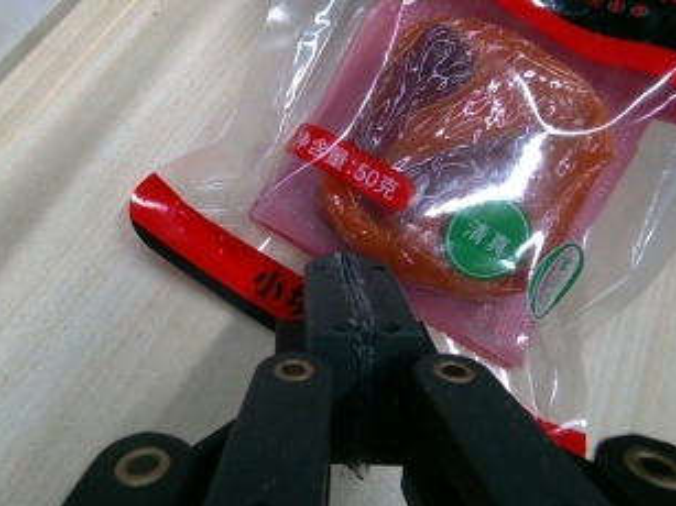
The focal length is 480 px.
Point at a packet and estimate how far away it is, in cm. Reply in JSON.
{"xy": [494, 144], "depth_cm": 8.9}
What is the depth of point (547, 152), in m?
0.107
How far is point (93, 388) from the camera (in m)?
0.103
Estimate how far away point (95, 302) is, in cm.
10.8
